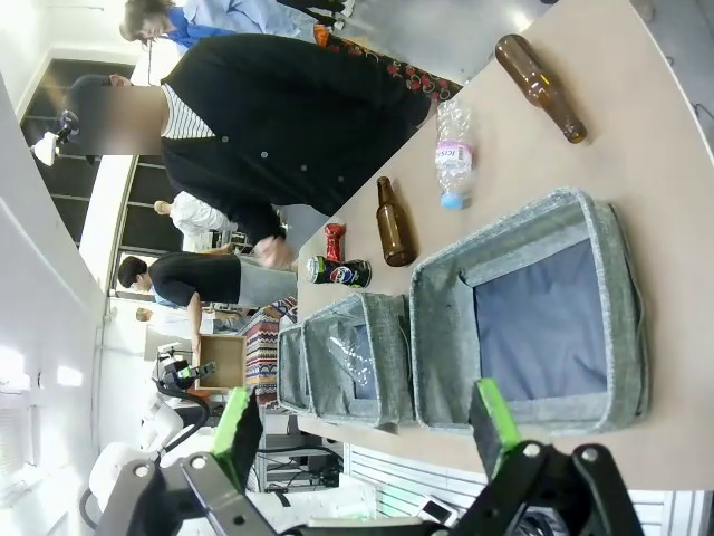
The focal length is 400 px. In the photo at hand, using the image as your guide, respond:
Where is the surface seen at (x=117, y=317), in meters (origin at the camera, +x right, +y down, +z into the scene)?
(-3.593, 0.637, 5.265)

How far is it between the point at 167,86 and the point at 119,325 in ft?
18.285

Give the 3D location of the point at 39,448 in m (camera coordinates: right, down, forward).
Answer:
(-2.649, 1.444, 2.356)

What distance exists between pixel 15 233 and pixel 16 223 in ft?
0.291

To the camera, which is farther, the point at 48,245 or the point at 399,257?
the point at 48,245

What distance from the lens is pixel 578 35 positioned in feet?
1.270

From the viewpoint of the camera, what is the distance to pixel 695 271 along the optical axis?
0.267 m

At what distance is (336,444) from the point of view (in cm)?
247.6

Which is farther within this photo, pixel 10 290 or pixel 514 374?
pixel 10 290

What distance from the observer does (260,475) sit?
2141 mm

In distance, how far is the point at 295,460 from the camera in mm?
2543

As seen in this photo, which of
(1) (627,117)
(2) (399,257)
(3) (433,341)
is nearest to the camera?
(1) (627,117)

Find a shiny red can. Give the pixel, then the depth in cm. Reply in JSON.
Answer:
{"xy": [333, 241], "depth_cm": 98.7}

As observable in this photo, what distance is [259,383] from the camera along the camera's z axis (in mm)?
2244

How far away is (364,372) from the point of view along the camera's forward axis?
81.1cm

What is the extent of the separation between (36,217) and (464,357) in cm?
334.7

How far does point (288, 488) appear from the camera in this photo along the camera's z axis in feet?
7.433

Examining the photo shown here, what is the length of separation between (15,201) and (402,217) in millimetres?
2788
